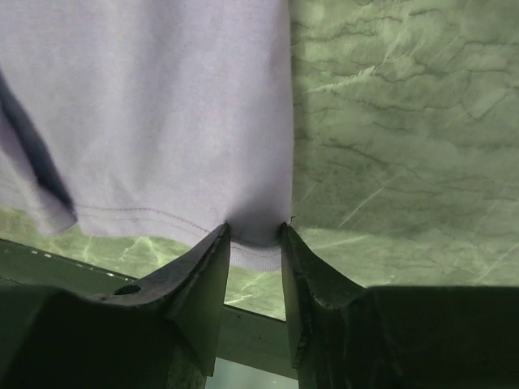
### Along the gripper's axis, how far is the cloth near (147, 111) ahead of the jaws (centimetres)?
The forward offset of the cloth near (147, 111) from the gripper's fingertips along the gripper's axis is 2.1 cm.

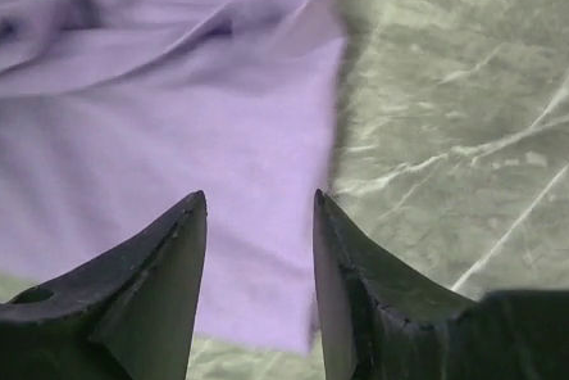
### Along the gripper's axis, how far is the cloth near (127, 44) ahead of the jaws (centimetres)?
The forward offset of the cloth near (127, 44) from the gripper's fingertips along the gripper's axis is 11.4 cm.

